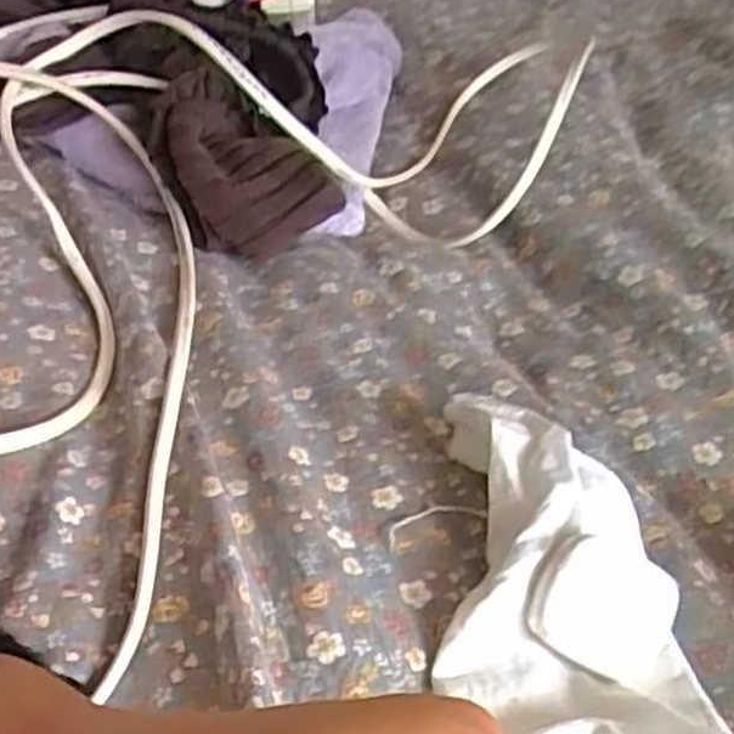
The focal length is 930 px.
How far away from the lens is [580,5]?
85.3 cm

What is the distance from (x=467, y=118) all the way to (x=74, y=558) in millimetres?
436

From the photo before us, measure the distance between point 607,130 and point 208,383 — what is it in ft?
1.08

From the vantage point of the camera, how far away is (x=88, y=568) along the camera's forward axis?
0.34 m

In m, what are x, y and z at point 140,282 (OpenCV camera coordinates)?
(-0.121, -0.044, 0.491)

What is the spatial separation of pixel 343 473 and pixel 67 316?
16.8 cm

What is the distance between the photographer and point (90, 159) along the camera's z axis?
57.5 centimetres

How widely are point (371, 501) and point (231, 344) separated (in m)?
0.11

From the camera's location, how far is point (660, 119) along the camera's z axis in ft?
2.26

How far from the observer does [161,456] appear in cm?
37.8

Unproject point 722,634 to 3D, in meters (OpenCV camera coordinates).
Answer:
(0.133, 0.103, 0.364)

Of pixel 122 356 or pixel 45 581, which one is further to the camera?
pixel 122 356

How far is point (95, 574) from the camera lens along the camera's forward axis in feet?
1.10

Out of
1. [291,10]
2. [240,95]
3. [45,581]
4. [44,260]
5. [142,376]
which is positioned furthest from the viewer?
[291,10]

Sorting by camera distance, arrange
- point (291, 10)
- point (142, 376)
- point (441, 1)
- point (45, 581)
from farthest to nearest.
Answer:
1. point (441, 1)
2. point (291, 10)
3. point (142, 376)
4. point (45, 581)

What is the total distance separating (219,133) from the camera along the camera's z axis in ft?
1.74

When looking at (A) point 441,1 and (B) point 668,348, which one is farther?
(A) point 441,1

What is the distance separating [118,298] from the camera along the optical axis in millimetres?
464

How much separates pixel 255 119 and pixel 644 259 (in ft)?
0.76

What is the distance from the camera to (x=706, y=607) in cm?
37.2

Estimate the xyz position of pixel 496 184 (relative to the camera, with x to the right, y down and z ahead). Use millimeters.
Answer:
(76, -109, 604)

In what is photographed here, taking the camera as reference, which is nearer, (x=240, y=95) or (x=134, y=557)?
(x=134, y=557)

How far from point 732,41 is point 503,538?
0.56 metres
